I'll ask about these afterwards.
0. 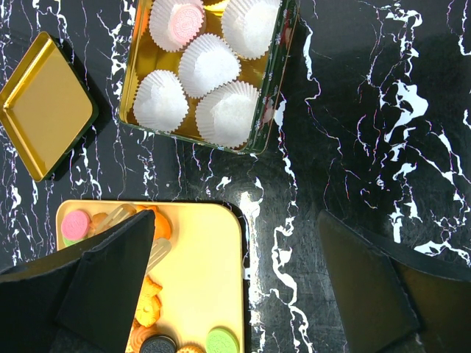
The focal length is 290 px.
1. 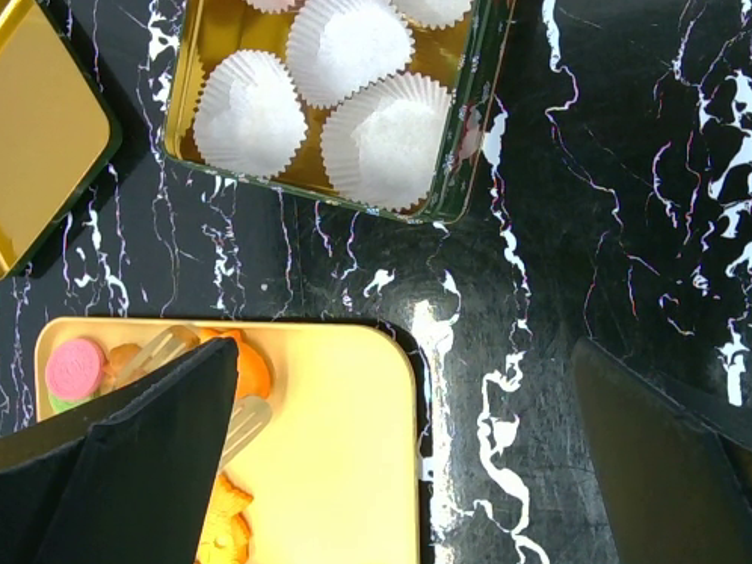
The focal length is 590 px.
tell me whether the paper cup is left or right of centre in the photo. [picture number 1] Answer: left
